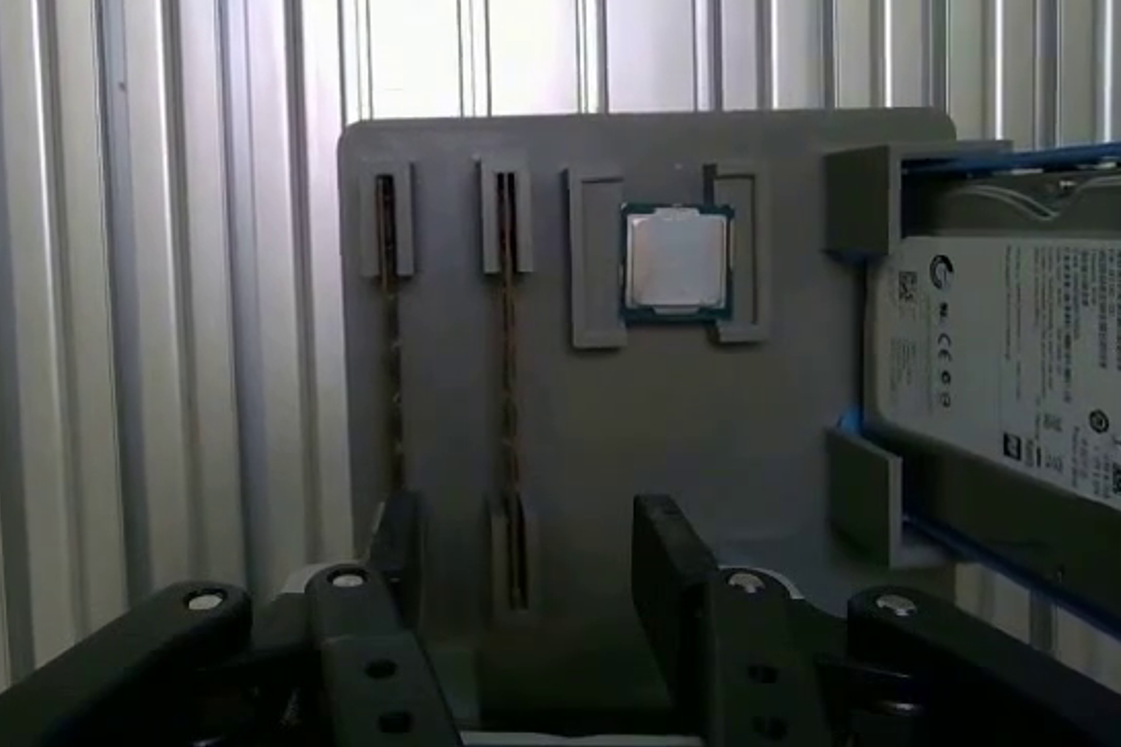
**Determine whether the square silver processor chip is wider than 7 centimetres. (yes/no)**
No

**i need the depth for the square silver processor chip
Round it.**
25 centimetres from the camera.

